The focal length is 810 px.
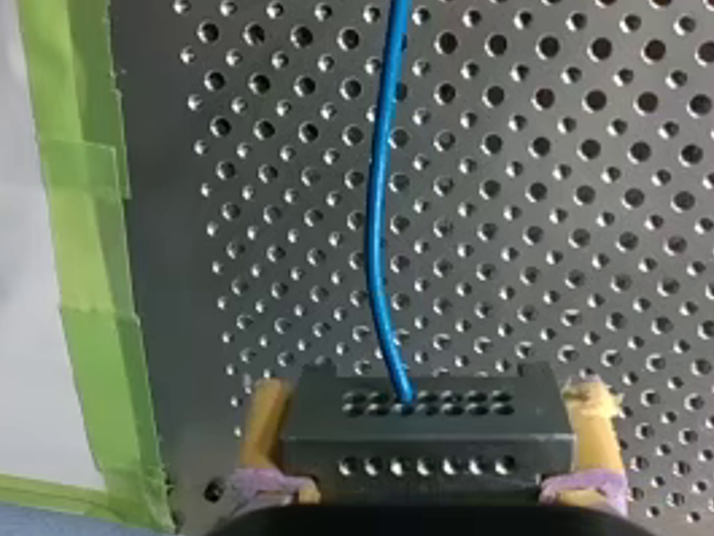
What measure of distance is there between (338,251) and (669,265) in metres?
0.146

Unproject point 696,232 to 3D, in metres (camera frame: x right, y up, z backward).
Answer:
(0.139, 0.014, -0.324)

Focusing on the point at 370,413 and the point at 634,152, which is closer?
the point at 370,413

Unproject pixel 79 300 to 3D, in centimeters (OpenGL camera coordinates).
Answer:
(-13.5, -1.6, -41.0)

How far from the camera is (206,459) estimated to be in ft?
1.490

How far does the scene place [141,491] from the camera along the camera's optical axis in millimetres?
479

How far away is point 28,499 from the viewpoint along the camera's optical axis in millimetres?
499

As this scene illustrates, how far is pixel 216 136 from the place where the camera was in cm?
35.4

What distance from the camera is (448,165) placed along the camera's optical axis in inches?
13.20

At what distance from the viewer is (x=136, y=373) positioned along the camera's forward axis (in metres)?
0.435

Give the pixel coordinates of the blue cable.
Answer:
(378, 189)

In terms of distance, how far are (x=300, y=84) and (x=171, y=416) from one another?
8.10 inches

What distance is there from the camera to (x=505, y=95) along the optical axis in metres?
0.314

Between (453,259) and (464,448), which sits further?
(453,259)

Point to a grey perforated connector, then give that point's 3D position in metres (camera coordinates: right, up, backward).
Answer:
[427, 424], at (0.009, -0.020, -0.103)

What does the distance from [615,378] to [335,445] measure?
0.297m

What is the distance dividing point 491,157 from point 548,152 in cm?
2.3

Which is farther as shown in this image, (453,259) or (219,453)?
(219,453)

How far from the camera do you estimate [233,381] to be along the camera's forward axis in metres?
0.426
